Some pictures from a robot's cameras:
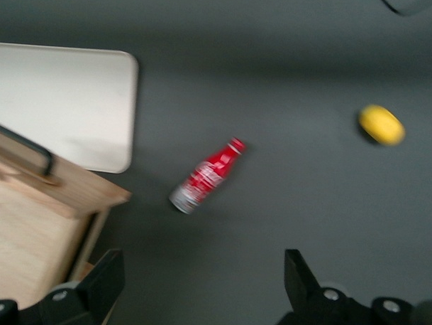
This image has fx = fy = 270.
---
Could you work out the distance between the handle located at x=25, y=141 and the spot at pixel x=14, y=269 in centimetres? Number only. 14.6
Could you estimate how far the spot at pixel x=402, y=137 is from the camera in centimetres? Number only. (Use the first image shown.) 55.5
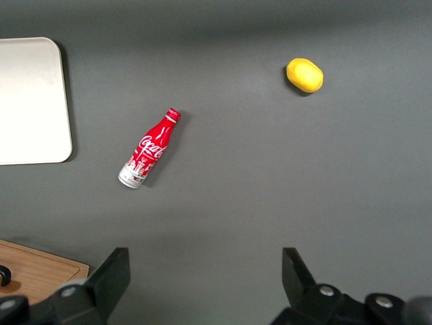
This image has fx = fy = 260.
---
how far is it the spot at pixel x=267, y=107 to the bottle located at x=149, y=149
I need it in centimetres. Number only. 26.9
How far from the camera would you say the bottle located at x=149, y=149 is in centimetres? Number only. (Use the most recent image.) 54.0
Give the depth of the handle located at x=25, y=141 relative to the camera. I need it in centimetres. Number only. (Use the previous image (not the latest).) 32.8
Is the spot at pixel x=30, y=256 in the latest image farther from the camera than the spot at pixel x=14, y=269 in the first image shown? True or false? True
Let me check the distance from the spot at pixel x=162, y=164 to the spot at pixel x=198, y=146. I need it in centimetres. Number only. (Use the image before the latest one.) 9.1
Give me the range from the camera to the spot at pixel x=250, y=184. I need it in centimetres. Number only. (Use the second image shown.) 59.7
